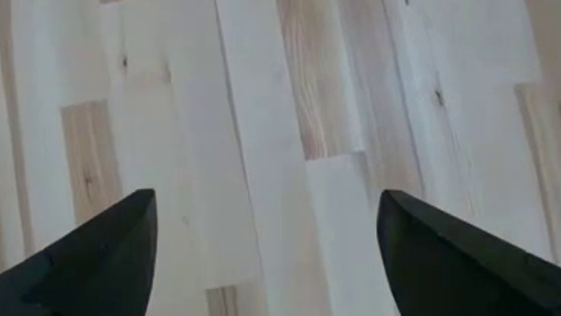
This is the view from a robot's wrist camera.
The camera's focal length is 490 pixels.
What's the distance from my viewpoint to the surface at x=141, y=47 (centimetres)? Round it.
Answer: 36 centimetres.
What distance is the surface at x=442, y=154 from the camera at (centimetres)? Round it.
Answer: 36 centimetres.
Distance of the surface at x=501, y=52 from the lens (centimetres)? Round it.
Answer: 36 centimetres.
